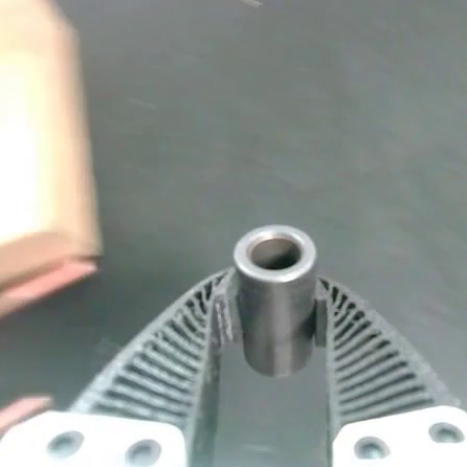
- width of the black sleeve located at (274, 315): 19 mm
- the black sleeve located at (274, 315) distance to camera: 114 mm
